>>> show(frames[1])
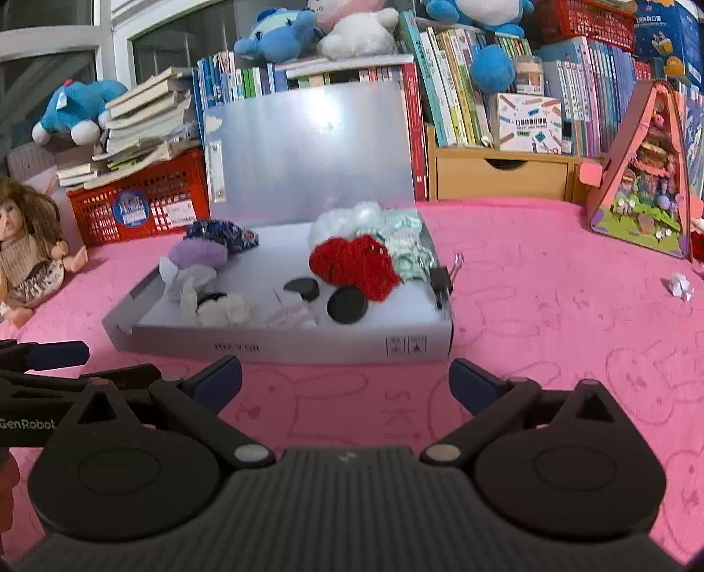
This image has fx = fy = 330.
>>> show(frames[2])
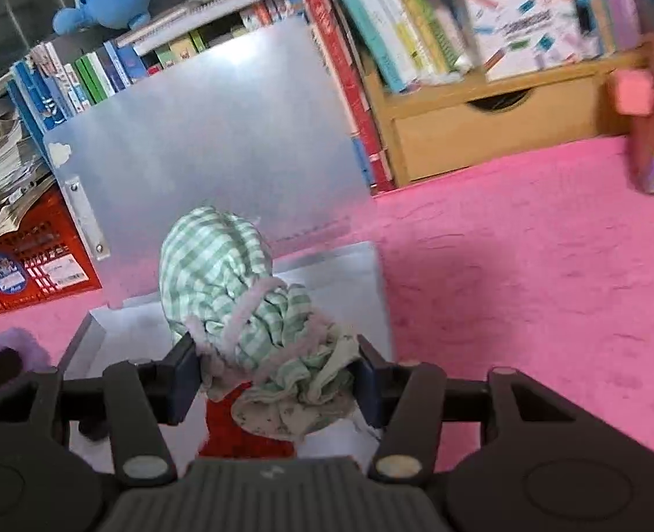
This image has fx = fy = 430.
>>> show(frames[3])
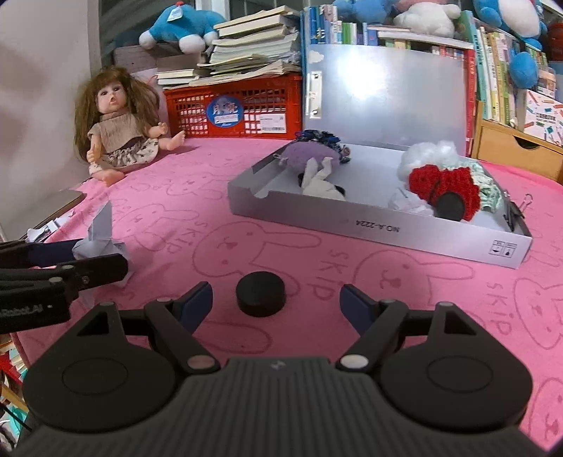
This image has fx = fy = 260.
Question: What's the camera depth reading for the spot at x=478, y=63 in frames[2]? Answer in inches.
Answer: 15.4

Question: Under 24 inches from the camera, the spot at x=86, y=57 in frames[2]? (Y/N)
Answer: Y

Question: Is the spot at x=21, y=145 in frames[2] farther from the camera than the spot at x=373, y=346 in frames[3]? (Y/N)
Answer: Y

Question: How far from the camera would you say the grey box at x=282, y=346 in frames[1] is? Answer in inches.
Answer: 8.7

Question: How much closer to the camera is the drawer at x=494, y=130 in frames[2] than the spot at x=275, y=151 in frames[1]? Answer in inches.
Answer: 2.6

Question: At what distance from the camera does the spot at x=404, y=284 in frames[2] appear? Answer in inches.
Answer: 13.7

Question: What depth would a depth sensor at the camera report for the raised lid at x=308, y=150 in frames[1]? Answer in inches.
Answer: 18.5

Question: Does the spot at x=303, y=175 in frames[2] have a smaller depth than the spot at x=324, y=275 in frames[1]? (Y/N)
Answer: N

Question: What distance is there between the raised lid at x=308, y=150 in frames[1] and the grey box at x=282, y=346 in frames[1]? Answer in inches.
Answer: 13.8

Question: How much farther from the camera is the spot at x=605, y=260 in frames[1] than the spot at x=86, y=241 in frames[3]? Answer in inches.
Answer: 6.1

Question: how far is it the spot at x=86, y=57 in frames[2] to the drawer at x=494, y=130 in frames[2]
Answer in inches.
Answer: 17.3

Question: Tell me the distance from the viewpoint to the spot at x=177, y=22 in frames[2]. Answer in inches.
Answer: 14.4

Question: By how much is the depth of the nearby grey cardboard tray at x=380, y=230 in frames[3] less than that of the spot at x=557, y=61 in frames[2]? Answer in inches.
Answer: 6.0

